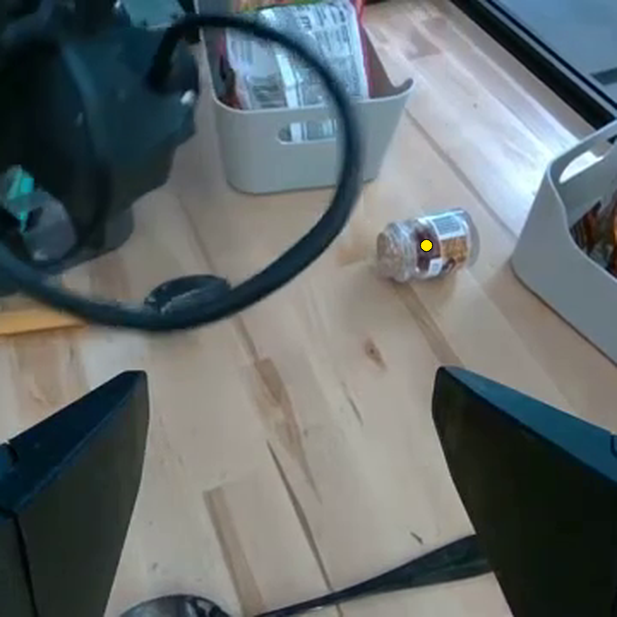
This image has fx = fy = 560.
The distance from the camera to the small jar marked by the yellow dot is 353 mm.
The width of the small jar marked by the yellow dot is 41 mm.
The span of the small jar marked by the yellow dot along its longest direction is 62 mm.
